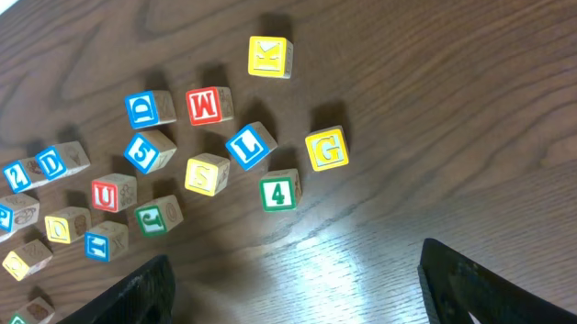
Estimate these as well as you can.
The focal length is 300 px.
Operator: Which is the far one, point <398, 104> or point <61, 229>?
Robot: Point <61, 229>.
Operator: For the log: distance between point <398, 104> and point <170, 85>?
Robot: 21.5 centimetres.
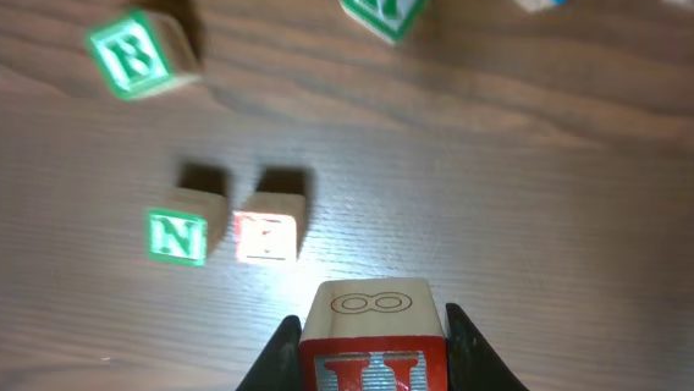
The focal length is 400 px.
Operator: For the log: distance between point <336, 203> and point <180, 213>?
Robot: 8.1 centimetres.
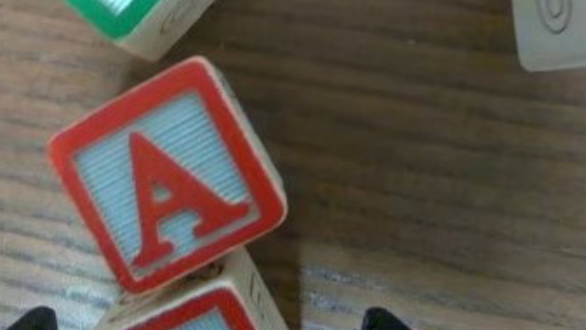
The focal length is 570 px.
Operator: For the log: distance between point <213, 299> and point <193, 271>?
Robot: 0.9 centimetres.
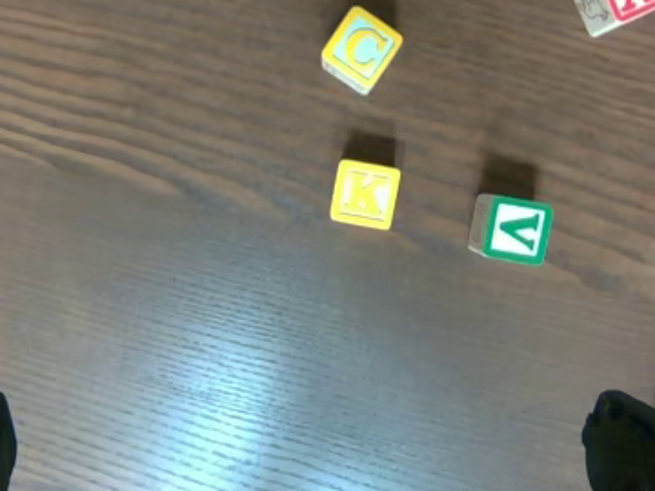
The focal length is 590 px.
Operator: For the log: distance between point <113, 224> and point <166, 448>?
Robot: 13.1 centimetres.
